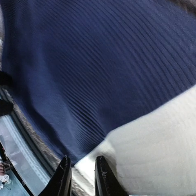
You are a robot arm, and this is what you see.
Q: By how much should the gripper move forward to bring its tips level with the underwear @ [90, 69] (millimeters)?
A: The underwear @ [90, 69] is 13 mm ahead.
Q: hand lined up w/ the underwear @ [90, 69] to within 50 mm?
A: no
